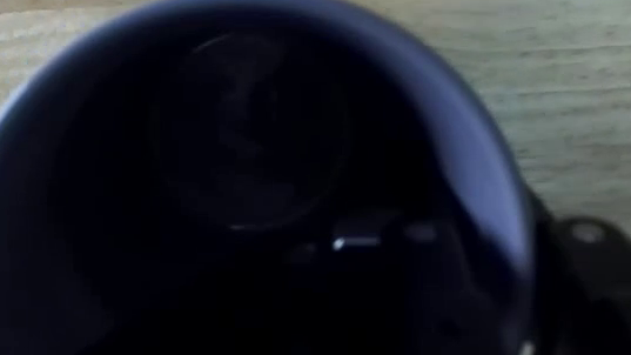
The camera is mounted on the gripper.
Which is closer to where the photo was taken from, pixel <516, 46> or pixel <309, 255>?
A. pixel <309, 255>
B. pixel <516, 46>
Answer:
A.
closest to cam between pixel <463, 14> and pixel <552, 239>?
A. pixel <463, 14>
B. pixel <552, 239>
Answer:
B.
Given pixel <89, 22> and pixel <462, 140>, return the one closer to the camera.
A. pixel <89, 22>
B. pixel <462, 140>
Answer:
B.
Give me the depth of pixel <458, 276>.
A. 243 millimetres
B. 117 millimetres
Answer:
B.
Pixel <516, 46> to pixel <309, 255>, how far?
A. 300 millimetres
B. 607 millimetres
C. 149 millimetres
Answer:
C.
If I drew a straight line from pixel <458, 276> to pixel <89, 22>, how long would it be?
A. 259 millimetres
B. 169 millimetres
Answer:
B.
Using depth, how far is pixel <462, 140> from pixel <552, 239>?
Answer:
20 millimetres.
